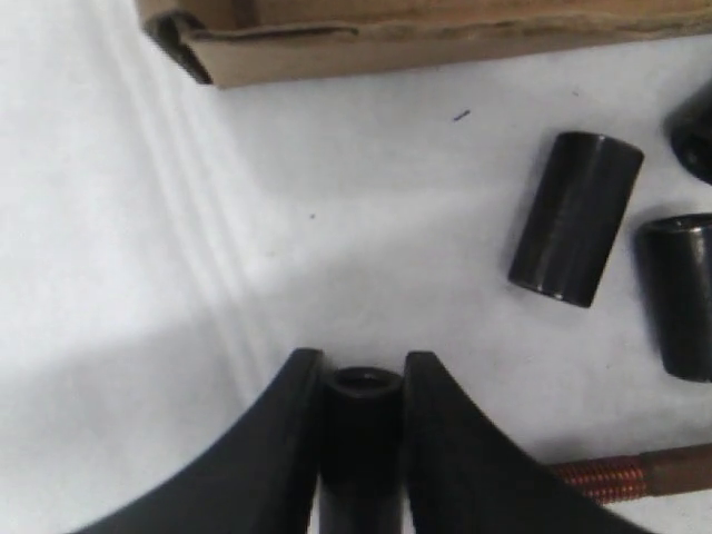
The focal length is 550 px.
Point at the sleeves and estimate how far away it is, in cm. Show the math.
Pixel: (577, 218)
Edge pixels: (547, 295), (603, 136)
Span in the image = sqrt((603 - 547)**2 + (295 - 136)**2) = 169 px
True span ~ 3.4 cm
Distance from the camera = focal length * true span / span in the image = 550 * 3.4 / 169 = 11.1 cm
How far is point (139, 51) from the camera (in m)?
0.111
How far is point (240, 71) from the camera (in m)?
0.100
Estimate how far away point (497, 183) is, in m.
0.121
